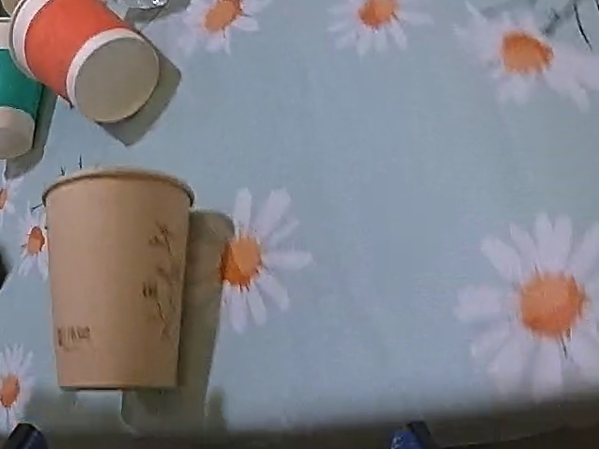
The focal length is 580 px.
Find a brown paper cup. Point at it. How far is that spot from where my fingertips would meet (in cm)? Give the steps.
Where the fingertips would meet: pixel (220, 448), depth ≈ 12.9 cm
Brown paper cup: pixel (115, 222), depth ≈ 23.0 cm
Ahead = object depth − fingertip depth = 23.0 − 12.9 = 10.1 cm
Right of the fingertips ≈ -4.1 cm
Down from the fingertips ≈ -6.4 cm
Total distance = √(ahead² + right² + down²) = √(10.1² + (-4.1)² + (-6.4)²) = 12.6 cm
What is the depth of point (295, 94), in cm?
25.7
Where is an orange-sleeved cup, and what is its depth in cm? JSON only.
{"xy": [69, 39], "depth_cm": 29.7}
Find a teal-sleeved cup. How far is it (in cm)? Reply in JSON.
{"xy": [0, 99], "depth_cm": 37.2}
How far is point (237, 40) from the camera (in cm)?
29.3
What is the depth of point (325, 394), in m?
0.212
